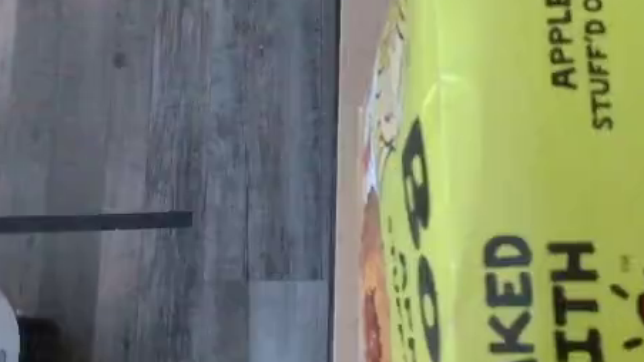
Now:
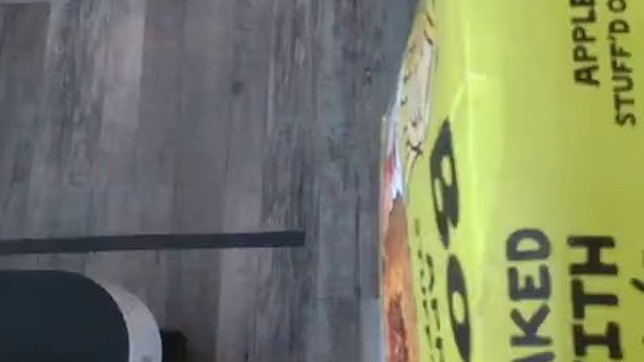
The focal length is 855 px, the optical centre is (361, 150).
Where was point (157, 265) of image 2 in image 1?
[30, 249]
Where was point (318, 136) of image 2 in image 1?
[206, 111]
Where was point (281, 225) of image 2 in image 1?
[166, 205]
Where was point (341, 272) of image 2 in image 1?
[229, 254]
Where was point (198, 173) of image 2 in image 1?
[77, 150]
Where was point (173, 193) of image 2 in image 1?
[48, 171]
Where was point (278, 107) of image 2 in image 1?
[164, 81]
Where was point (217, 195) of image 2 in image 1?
[97, 174]
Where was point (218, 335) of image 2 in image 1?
[97, 322]
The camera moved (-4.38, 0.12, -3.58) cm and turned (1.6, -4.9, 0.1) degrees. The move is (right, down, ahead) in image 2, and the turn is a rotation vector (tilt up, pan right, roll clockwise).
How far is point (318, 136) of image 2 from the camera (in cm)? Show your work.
In image 1: (206, 111)
Lens distortion: small
Without the rotation = (206, 111) rotated by (-1.6, 4.9, -0.1) degrees = (281, 135)
Shift in x = 281 − 318 = -37 px
Pixels from centre = 281 − 361 = -80 px
Depth = (focal length × move right − pixels from centre × move ahead) / shift = (855 × (-4.38) − (-80) × (-3.58)) / (-37) = (-3744.9 − 286.4) / (-37) = -4031.3 / (-37) = 109.0 cm
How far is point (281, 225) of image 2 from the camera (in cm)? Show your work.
In image 1: (166, 205)
Lens distortion: small
Without the rotation = (166, 205) rotated by (-1.6, 4.9, -0.1) degrees = (241, 228)
Shift in x = 241 − 281 = -40 px
Pixels from centre = 241 − 361 = -120 px
Depth = (focal length × move right − pixels from centre × move ahead) / shift = (855 × (-4.38) − (-120) × (-3.58)) / (-40) = (-3744.9 − 429.6) / (-40) = -4174.5 / (-40) = 104.4 cm
